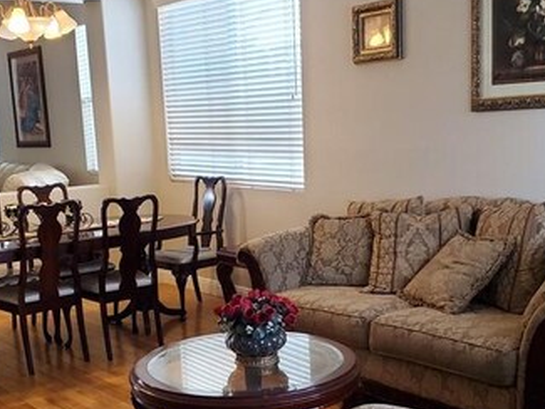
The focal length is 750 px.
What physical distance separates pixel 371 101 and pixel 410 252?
126cm

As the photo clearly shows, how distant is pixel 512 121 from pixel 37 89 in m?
5.56

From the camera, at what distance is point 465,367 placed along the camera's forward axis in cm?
304

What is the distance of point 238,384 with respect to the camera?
2.57 metres

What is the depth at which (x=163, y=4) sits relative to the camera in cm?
632

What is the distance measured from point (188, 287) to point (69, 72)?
2578 mm

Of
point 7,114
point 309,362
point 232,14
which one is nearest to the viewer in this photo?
point 309,362

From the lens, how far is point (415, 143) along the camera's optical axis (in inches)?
177

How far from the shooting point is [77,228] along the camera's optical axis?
14.4ft

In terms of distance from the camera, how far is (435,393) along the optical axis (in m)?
3.23

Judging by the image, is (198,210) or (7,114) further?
(7,114)

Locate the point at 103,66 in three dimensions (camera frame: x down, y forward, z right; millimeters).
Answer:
(-1150, 6415, -1420)

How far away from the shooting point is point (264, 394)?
246 cm

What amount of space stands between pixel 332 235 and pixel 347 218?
149 mm

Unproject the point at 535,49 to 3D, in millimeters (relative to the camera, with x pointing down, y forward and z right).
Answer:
(-773, 3840, 1321)

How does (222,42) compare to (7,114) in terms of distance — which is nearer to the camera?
(222,42)

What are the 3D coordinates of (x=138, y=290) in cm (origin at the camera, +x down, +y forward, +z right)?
(55, 472, -85)

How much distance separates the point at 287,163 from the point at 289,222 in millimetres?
423

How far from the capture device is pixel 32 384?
13.5ft

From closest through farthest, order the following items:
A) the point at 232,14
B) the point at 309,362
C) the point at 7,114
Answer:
the point at 309,362, the point at 232,14, the point at 7,114

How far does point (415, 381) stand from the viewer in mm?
3310

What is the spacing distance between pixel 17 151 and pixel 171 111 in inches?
117

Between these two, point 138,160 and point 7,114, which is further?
point 7,114
